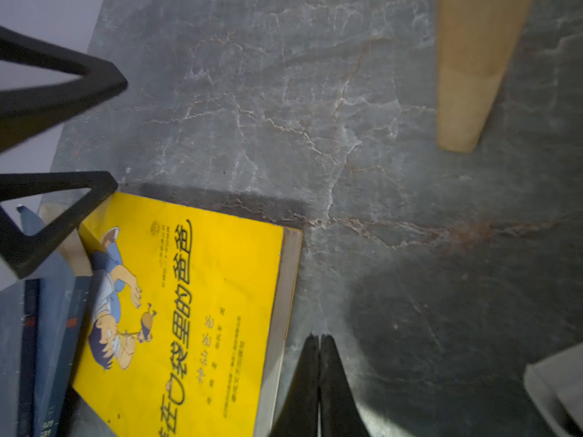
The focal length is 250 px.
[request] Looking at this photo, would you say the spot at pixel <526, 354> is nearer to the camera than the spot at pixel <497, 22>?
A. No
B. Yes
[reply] A
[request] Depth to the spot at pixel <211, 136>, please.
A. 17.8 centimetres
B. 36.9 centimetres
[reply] A
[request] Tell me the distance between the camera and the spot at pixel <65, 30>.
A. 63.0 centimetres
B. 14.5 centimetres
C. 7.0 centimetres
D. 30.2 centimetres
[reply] D
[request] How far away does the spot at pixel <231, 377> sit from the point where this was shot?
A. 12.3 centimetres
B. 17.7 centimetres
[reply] A
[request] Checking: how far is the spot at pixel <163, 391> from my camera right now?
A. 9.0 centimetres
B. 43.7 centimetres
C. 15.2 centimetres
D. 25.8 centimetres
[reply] C
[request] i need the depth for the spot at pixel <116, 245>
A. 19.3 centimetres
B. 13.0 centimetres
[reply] A
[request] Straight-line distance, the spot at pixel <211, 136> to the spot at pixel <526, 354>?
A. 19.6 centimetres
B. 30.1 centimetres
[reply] A
